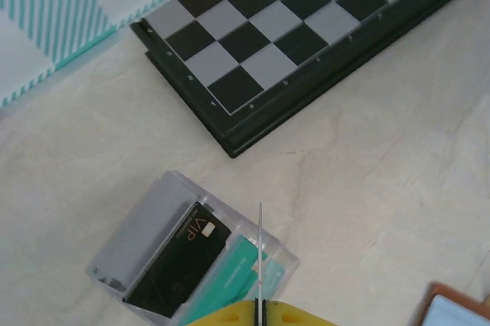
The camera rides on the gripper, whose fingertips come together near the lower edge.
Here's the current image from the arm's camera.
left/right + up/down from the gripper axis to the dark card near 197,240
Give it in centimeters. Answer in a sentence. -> In the gripper's frame, pointing the fingers straight at the dark card near 197,240 calls for a shift of 4.9 cm to the left and 6.7 cm down.
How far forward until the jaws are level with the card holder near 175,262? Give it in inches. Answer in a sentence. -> Depth-wise, along the approach, the card holder near 175,262 lies in front of the fingers by 5.0 in.
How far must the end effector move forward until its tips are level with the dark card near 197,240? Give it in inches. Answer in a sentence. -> The axial distance from the jaws to the dark card near 197,240 is 5.7 in.
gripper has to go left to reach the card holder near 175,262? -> yes
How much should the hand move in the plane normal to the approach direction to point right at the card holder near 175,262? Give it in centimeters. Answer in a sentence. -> In the gripper's frame, pointing the fingers straight at the card holder near 175,262 calls for a shift of 6.3 cm to the left and 7.7 cm down.
